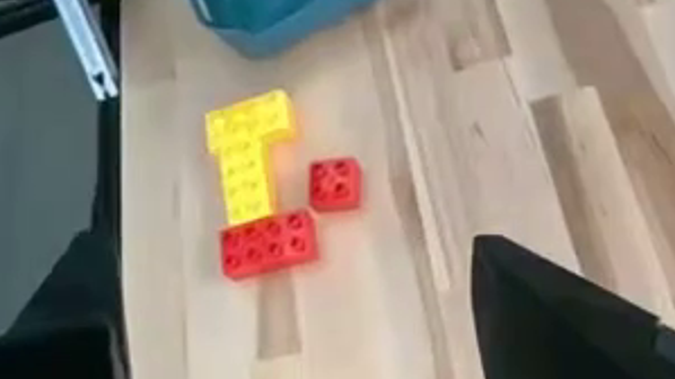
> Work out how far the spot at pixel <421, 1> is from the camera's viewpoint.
It's roughly 56 cm from the lens.
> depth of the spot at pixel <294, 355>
Somewhere near 49 cm.
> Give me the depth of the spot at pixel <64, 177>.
171 cm.
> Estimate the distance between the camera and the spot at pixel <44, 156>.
The spot at pixel <44, 156> sits about 176 cm away.
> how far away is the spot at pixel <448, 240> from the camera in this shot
Looks like 48 cm.
